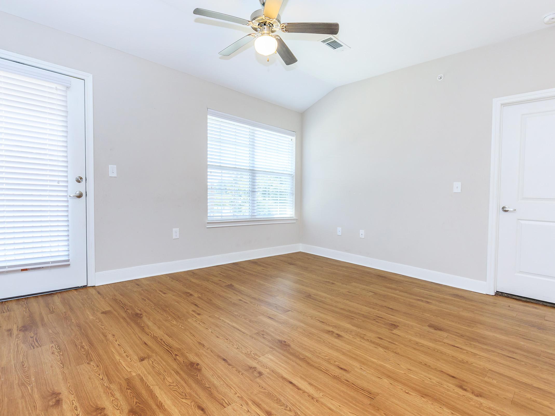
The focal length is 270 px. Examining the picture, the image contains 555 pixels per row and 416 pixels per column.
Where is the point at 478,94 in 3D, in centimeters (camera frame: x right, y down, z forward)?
(210, -118, 283)

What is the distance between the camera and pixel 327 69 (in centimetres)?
360

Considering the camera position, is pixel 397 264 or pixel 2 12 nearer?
pixel 2 12

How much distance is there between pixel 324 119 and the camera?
4.39m

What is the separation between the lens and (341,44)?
302cm

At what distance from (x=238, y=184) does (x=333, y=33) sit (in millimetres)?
2432

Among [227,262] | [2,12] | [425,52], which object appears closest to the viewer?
[2,12]

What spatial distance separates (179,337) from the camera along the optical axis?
185 cm

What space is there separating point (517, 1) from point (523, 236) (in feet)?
6.77

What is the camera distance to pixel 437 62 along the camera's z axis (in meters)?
3.10

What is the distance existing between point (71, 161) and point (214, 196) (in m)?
1.63

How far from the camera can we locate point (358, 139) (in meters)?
3.90

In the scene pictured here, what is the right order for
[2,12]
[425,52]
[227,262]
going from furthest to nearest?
[227,262] → [425,52] → [2,12]

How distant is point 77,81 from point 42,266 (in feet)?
5.99

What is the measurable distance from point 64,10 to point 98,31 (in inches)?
11.4

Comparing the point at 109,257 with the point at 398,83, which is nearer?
the point at 109,257

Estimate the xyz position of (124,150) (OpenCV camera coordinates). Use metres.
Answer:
(-1.67, -0.63, 2.98)

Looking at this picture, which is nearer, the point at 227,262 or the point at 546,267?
the point at 546,267

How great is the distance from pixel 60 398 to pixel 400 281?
3.09 meters

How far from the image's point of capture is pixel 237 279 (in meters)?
3.17

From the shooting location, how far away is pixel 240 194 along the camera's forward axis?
4096mm

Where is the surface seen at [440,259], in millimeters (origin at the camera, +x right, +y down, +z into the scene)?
(1874, 597, 3126)

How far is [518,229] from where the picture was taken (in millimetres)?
2677
